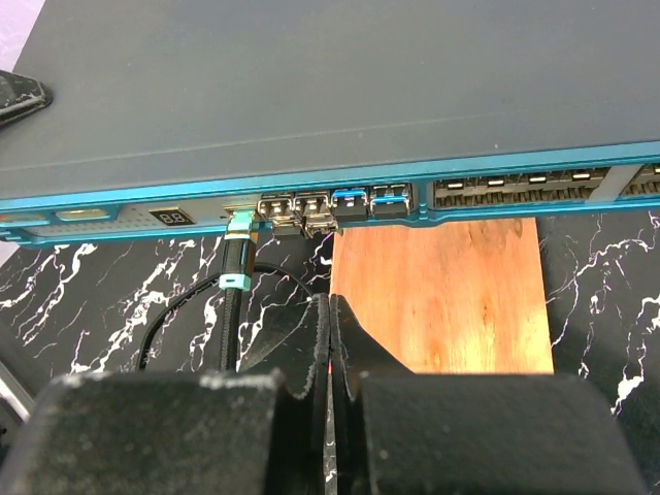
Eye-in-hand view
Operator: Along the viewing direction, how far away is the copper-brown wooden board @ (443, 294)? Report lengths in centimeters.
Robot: Approx. 42.3cm
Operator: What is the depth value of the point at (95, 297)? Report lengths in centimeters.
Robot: Approx. 52.0cm
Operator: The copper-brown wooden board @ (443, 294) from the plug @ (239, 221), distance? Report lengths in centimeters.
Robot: Approx. 30.0cm
